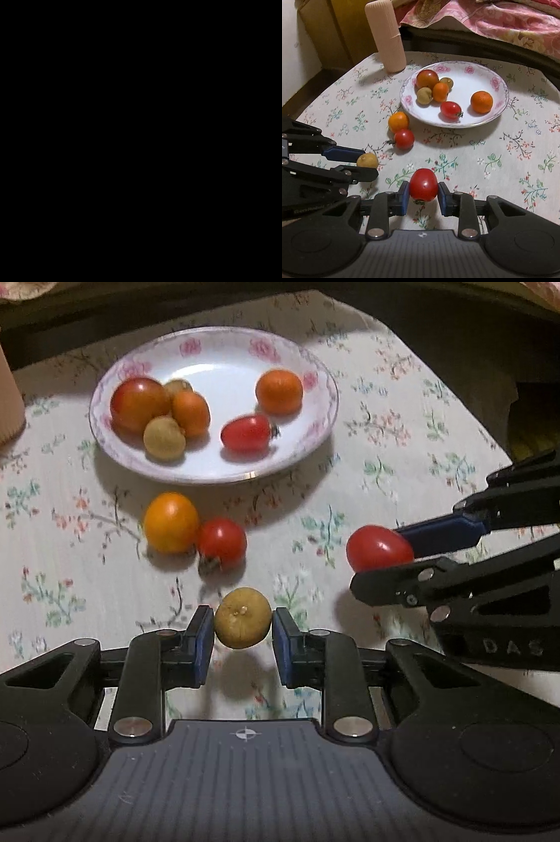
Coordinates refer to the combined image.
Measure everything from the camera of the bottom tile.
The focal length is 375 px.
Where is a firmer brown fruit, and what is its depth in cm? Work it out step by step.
Location: (242, 616)
Opposite edges: (238, 650), (247, 587)
Size in the image = √((247 − 238)² + (650 − 587)²) = 64 px
Actual size ≈ 2.6 cm
Distance = focal length × actual size / size in the image = 375 × 2.6 / 64 = 15.2 cm
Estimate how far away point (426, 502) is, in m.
0.243
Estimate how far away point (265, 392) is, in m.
0.260
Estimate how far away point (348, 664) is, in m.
0.086
